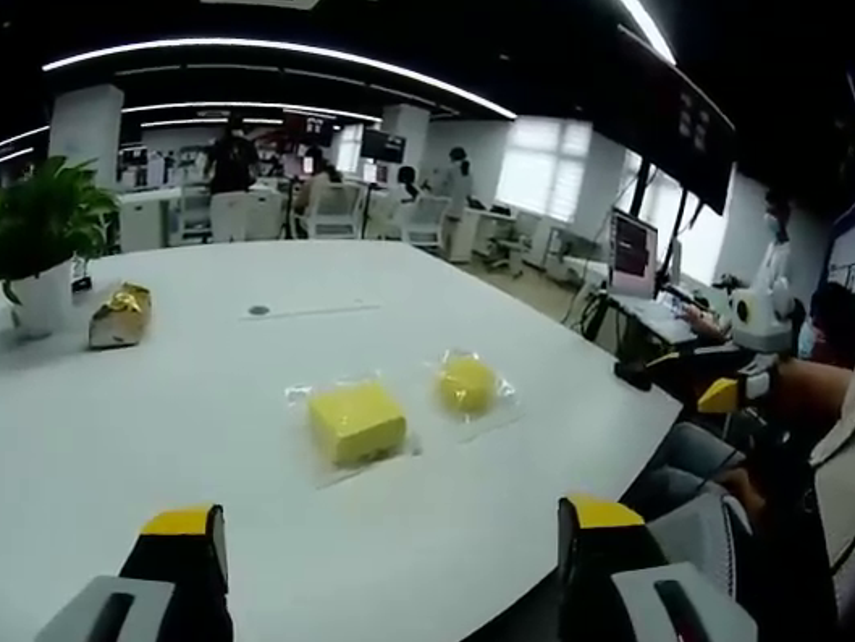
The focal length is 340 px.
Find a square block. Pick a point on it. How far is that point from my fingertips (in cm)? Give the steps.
Where the fingertips would meet: at (386, 480), depth ≈ 12.4 cm
Square block: at (356, 419), depth ≈ 34.2 cm
Ahead = object depth − fingertip depth = 34.2 − 12.4 = 21.8 cm
Right of the fingertips ≈ -3.5 cm
Down from the fingertips ≈ 2.2 cm
Straight-line distance = √(ahead² + right² + down²) = √(21.8² + (-3.5)² + 2.2²) = 22.2 cm
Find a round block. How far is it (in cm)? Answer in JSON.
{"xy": [466, 382], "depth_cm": 44.0}
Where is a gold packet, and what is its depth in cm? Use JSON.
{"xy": [118, 312], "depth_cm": 40.9}
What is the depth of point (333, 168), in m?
2.772
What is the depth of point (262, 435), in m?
0.349
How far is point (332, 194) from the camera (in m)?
2.701
